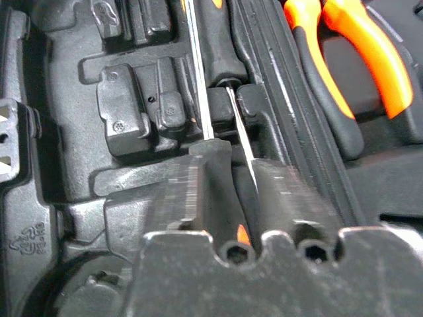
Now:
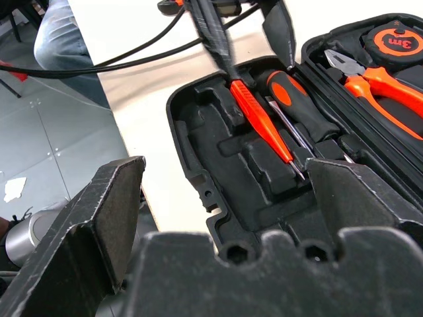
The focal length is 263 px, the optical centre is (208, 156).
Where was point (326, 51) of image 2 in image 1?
out of view
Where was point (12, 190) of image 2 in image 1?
out of view
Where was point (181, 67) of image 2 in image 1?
out of view
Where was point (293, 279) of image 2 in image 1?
on the gripper
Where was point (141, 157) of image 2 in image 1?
out of view
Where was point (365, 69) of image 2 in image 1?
out of view
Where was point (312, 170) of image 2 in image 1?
on the gripper
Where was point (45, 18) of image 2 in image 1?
out of view
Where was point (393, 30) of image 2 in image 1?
out of view
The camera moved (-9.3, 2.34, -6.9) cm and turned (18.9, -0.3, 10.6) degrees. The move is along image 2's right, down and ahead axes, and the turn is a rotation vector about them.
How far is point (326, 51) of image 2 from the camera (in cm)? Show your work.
Match in image 1: out of view, so can't triangulate
Estimated depth: about 27.2 cm
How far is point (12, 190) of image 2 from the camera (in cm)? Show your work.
Match in image 1: out of view, so can't triangulate
Estimated depth: about 118.4 cm
